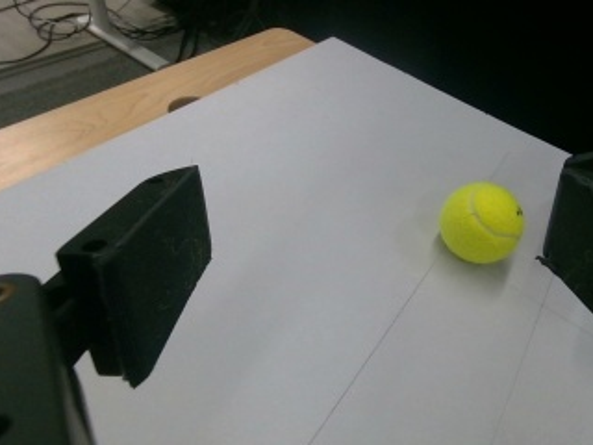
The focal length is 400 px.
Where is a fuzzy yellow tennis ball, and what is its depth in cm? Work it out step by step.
Location: (480, 217)
Edge pixels: (440, 222), (523, 222)
Span in pixels = 523 - 440 = 83 px
Real span: about 6.4 cm
Distance from the camera = focal length * real span / span in pixels = 400 * 6.4 / 83 = 30.8 cm
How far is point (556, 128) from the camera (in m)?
1.017
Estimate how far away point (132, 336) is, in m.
0.070
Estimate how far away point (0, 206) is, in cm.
29.8
